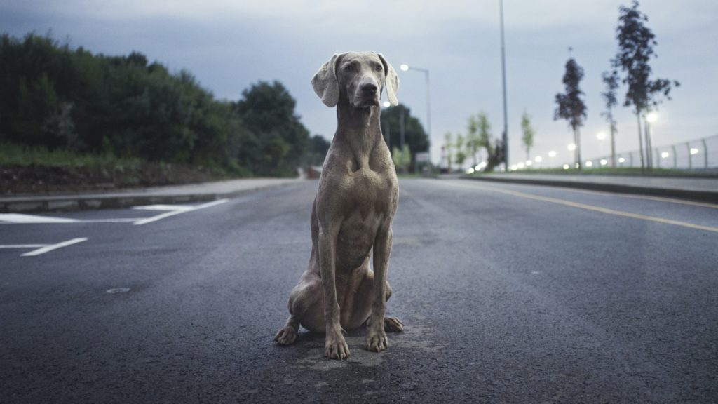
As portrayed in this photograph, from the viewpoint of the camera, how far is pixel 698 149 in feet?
86.2

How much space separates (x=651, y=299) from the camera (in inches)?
162

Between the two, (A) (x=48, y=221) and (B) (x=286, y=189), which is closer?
(A) (x=48, y=221)

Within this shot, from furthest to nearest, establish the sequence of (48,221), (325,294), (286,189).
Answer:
(286,189), (48,221), (325,294)

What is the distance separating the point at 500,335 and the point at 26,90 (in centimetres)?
2381

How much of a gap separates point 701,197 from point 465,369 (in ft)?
36.7

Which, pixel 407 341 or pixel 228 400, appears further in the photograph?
pixel 407 341

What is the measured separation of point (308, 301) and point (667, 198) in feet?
38.1

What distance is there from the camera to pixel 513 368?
9.12 ft

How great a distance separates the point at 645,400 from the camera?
2.37m

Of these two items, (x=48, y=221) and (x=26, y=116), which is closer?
(x=48, y=221)

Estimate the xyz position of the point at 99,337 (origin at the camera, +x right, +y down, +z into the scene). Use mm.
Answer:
(-1635, 850, 3479)

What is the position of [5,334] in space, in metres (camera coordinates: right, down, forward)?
(-2.27, 0.85, 3.55)

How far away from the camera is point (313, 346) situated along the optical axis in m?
3.22

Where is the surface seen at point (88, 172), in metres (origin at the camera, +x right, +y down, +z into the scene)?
(-8.77, -0.94, 17.92)

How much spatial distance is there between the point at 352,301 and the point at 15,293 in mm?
3247

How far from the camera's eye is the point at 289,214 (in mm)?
11891

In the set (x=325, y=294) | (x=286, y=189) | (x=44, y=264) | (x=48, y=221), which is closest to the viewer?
(x=325, y=294)

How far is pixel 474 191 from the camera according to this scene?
1916 cm

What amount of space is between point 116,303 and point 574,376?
3415 millimetres

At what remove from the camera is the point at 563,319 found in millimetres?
3670

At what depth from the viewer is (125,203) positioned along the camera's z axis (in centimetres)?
1455

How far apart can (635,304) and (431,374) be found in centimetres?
208
